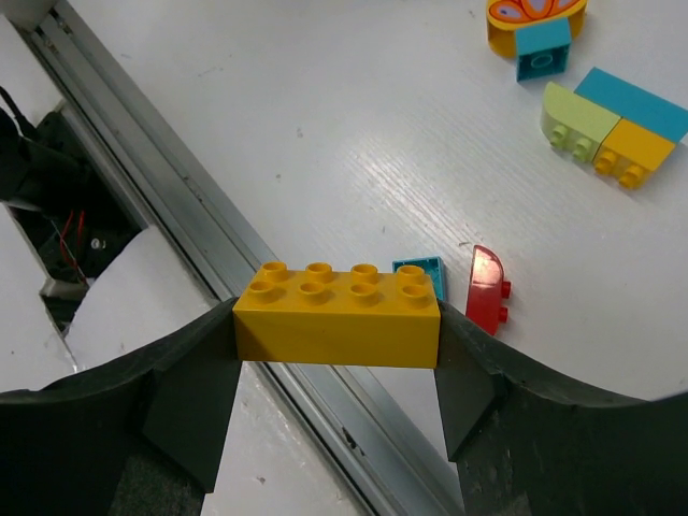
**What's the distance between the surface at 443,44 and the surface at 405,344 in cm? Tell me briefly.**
Estimated: 27.5 cm.

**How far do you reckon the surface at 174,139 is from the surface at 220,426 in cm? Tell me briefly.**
About 35.1 cm, straight-line.

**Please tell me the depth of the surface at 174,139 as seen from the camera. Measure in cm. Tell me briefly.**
Close to 40.2 cm.

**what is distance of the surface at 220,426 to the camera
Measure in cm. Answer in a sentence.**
That's 11.9 cm.

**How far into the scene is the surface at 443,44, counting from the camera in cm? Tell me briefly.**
32.1 cm from the camera.

